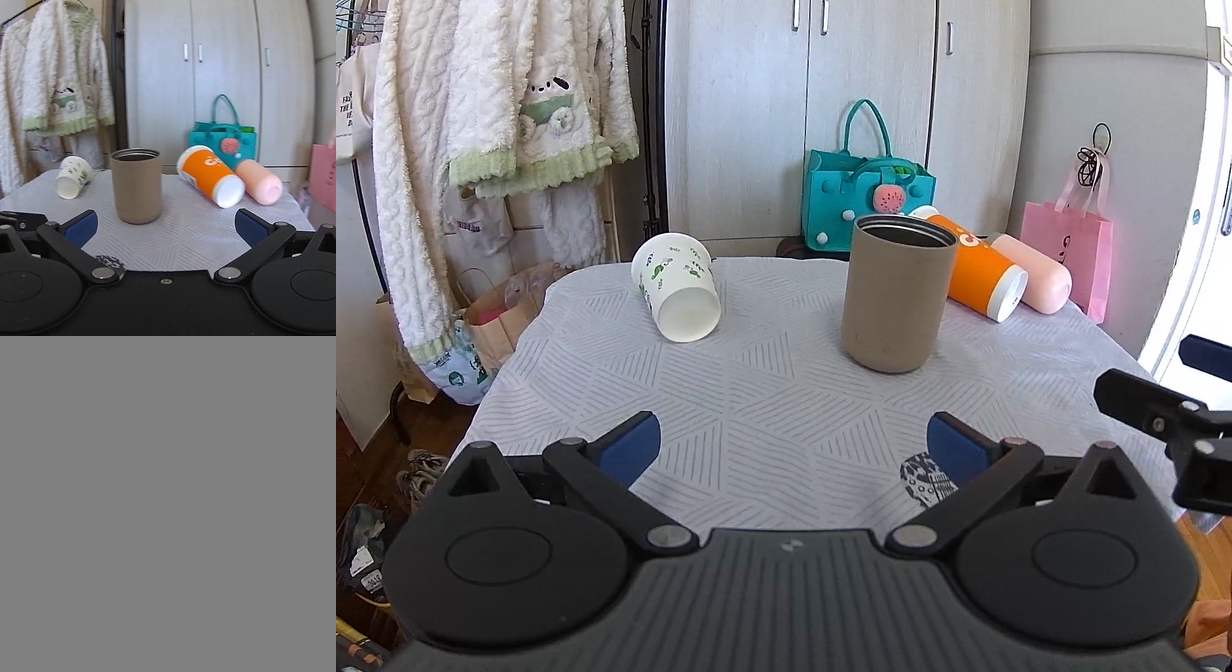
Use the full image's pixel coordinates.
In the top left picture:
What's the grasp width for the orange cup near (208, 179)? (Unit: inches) 2.7 inches
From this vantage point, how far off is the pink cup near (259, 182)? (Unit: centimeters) 35.1 centimeters
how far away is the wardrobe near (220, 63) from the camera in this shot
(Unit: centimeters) 95.8 centimeters
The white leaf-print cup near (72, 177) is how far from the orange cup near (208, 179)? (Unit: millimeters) 252 millimeters
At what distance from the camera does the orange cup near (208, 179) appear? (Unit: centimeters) 36.9 centimeters
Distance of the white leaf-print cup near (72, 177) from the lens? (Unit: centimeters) 38.0 centimeters
